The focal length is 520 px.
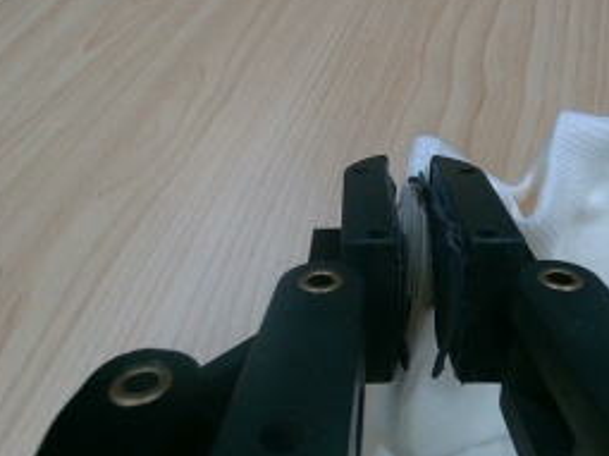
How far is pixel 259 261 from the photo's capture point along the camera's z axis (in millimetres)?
182

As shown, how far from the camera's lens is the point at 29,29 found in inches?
10.94

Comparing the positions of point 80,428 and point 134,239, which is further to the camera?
point 134,239

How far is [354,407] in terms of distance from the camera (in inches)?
2.24

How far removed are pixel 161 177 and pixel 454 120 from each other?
11.8cm

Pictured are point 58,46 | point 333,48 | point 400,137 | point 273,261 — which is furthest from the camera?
point 58,46

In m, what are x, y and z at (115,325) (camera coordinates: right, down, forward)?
(-0.060, 0.032, 0.178)

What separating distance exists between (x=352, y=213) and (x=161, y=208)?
12.7cm

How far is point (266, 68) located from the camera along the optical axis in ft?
0.77

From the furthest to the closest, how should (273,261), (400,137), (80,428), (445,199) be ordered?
1. (400,137)
2. (273,261)
3. (445,199)
4. (80,428)

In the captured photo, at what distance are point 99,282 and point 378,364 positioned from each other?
132 millimetres

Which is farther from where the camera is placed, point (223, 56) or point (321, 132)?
point (223, 56)

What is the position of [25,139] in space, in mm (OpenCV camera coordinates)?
(-116, -37, 234)

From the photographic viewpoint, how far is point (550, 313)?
6.3cm

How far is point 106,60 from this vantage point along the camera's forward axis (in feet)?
0.84

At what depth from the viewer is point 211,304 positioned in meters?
0.18

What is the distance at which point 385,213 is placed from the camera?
8.9 cm

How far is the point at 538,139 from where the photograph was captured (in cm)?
18.9

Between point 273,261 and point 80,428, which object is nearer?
point 80,428

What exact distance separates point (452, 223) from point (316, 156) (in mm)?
122

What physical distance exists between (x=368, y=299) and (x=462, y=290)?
0.01m

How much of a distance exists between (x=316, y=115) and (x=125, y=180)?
7.9 centimetres

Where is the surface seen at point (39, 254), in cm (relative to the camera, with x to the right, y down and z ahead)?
(-9.4, 0.9, 20.0)
